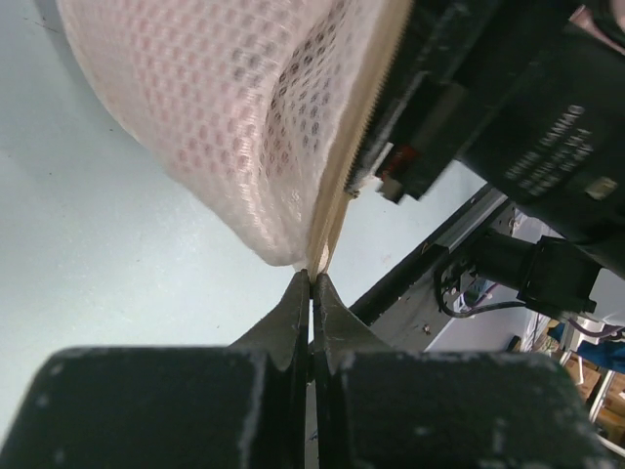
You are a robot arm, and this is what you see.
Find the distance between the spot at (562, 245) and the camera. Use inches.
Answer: Roughly 16.4 inches
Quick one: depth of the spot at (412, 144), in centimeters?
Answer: Roughly 13.3 centimeters
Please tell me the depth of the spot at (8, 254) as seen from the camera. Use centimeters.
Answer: Roughly 16.0 centimeters
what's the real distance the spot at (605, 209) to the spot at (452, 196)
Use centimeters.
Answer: Roughly 31.2 centimeters
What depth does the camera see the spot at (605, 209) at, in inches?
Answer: Roughly 5.0 inches
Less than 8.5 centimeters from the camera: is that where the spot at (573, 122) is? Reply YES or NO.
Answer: NO
